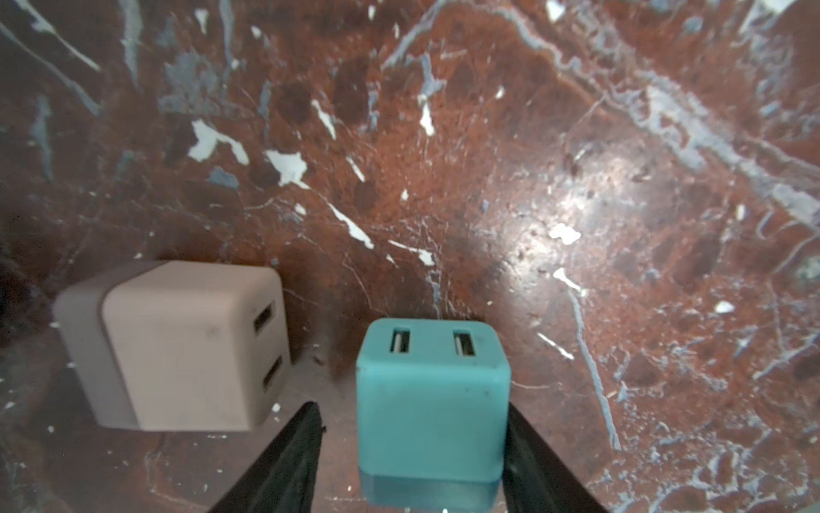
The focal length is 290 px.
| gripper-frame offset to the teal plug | Right by 0.7 centimetres, then up by 2.3 centimetres, then back by 1.3 centimetres. |
